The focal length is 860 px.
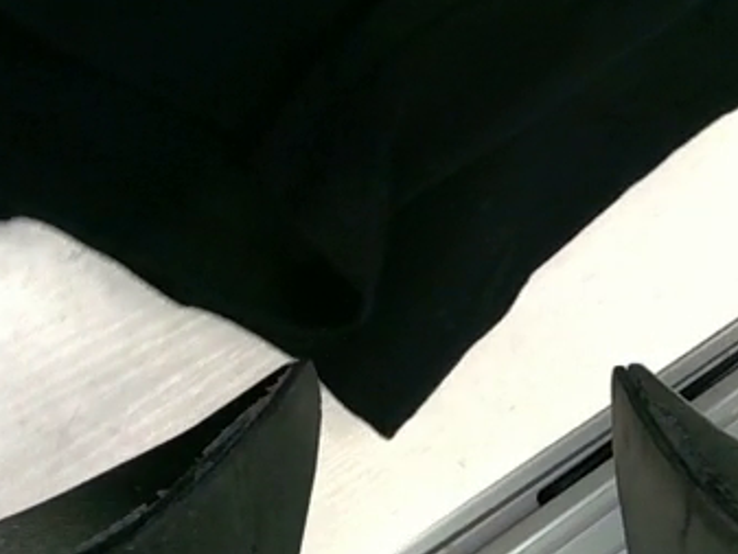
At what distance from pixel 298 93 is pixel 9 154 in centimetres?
5.8

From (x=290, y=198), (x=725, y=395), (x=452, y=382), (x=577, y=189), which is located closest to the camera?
(x=290, y=198)

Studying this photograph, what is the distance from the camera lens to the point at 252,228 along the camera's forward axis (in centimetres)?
20.4

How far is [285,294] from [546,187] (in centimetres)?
7.8

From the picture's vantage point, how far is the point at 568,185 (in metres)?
0.240

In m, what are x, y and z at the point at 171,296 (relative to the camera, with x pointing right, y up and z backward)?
(-0.045, -0.005, -0.210)

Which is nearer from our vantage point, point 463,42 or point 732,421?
point 463,42

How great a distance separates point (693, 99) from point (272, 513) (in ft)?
0.617

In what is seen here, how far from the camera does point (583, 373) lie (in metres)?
0.296

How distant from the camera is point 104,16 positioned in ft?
0.565

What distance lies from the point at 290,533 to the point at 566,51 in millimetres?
138

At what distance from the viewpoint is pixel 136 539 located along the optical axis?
80 mm

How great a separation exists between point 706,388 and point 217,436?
283mm

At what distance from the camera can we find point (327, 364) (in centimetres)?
23.5

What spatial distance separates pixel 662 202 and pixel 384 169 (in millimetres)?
118

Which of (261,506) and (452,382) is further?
(452,382)

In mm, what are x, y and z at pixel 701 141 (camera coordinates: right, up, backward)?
(110, 45, -273)

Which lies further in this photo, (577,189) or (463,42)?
(577,189)

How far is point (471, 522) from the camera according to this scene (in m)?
0.312

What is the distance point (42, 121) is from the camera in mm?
175

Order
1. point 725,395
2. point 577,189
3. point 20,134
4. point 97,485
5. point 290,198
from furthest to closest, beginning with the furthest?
point 725,395
point 577,189
point 290,198
point 20,134
point 97,485

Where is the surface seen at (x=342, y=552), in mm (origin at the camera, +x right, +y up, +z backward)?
(-8, -90, -284)

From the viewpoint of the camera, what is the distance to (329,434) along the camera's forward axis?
259 mm
